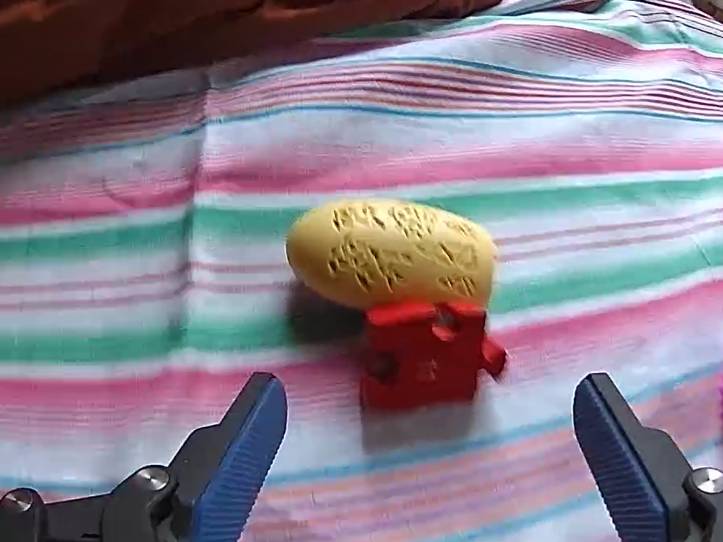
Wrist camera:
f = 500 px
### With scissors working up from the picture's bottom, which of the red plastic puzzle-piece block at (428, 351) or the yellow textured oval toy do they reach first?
The red plastic puzzle-piece block.

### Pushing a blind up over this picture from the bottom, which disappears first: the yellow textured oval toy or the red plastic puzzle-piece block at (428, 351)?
The red plastic puzzle-piece block.

